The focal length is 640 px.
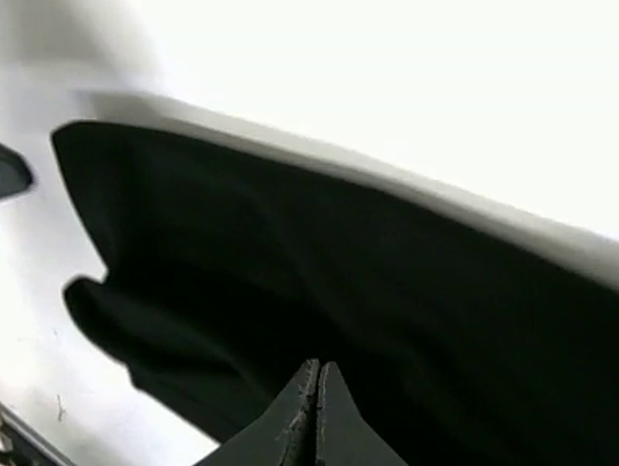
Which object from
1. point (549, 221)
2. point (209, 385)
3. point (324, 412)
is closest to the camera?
point (324, 412)

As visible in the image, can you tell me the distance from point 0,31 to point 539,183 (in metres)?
0.29

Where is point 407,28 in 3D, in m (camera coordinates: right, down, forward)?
(0.029, -0.059, 0.190)

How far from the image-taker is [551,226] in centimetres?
18.2

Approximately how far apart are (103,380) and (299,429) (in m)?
0.38

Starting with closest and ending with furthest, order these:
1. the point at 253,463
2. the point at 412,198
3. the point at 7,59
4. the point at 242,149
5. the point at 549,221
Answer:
1. the point at 253,463
2. the point at 549,221
3. the point at 412,198
4. the point at 242,149
5. the point at 7,59

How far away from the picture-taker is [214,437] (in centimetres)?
34.5

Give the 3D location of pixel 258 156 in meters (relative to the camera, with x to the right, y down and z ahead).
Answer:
(-0.019, -0.028, 0.247)

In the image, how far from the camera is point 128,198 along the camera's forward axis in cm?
30.1

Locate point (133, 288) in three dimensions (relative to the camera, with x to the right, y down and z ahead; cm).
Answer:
(-8.2, 2.6, 30.1)

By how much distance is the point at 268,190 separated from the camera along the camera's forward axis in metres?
0.24

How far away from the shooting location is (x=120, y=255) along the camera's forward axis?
317 mm

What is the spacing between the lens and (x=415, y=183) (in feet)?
0.68

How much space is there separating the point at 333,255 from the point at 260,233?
39 mm

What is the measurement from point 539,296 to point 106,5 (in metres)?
0.21

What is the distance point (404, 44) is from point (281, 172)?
0.223 ft

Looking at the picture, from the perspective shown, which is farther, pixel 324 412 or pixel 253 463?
pixel 324 412

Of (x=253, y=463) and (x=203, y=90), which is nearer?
(x=253, y=463)

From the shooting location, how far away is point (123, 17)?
10.80 inches

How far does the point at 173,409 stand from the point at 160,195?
0.455 ft

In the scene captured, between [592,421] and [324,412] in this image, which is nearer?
[324,412]

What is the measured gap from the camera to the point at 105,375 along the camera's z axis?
17.39 inches

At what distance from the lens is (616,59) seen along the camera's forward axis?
15.5 centimetres
